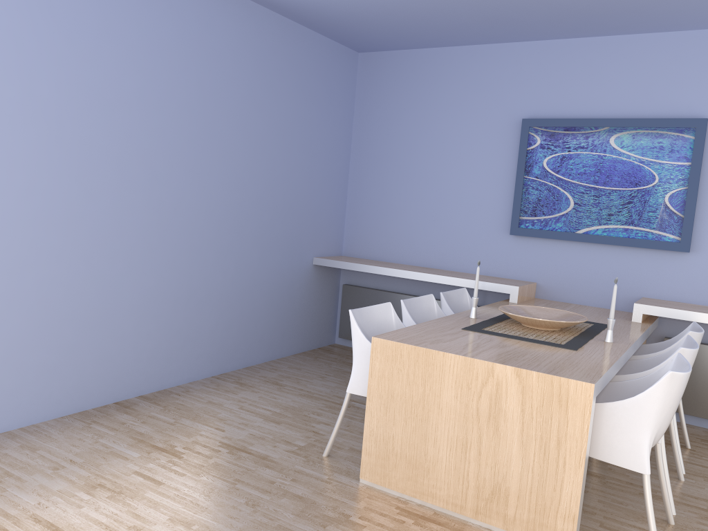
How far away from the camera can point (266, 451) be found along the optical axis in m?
3.23

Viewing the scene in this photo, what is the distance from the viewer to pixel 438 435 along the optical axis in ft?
8.97

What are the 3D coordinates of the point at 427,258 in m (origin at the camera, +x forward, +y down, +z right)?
(5.29, -0.06, 0.64)

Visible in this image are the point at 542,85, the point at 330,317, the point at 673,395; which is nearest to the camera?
the point at 673,395

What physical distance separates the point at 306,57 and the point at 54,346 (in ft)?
9.60

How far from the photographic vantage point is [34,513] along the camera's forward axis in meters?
2.45

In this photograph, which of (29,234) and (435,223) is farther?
(435,223)

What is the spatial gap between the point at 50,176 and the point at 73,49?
69 cm

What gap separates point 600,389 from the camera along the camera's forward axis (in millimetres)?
2506

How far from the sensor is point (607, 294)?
4.53 m

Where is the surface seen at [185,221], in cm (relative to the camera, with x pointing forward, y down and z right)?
(407, -29, -112)

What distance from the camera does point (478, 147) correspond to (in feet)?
16.4

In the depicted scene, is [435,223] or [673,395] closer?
[673,395]

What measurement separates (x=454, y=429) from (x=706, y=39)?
330 cm

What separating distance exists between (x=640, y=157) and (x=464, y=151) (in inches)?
53.0

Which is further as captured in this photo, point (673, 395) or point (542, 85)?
point (542, 85)

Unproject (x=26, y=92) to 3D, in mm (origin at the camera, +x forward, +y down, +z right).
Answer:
(3080, -867, -1645)

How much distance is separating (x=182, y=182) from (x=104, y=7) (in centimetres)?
111

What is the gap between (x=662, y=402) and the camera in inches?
95.1

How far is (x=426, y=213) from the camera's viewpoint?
17.3ft

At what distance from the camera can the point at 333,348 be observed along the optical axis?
5621 millimetres

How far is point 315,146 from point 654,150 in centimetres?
259

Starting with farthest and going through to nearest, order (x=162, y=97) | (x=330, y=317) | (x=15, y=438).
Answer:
(x=330, y=317), (x=162, y=97), (x=15, y=438)
